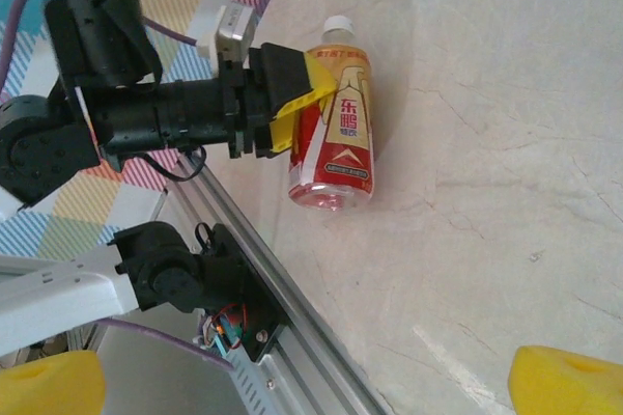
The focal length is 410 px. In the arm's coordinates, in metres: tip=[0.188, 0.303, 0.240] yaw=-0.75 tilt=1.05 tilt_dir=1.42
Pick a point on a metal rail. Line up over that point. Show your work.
Metal rail: at (305, 323)
Spot straight below the gripper: (571, 362)
Gap right in the image ≈ -0.230 m
Gap up in the image ≈ 0.040 m
Image right, in the arm's axes = (cos(yaw), sin(yaw)) = (cos(-0.75), sin(-0.75)) = (0.732, -0.682)
Image up, in the arm's axes = (-sin(yaw), cos(yaw)) = (0.682, 0.732)
Move = gap right × image right + gap up × image up = -0.230 × (0.732, -0.682) + 0.040 × (0.682, 0.732) = (-0.141, 0.186) m
Goal = tip + move = (0.188, 0.303) + (-0.141, 0.186) = (0.047, 0.489) m
Length of the move = √((-0.141)² + 0.186²) = 0.233 m
Lined up to begin with (within 0.02 m)? 0.233 ≥ 0.02, so no
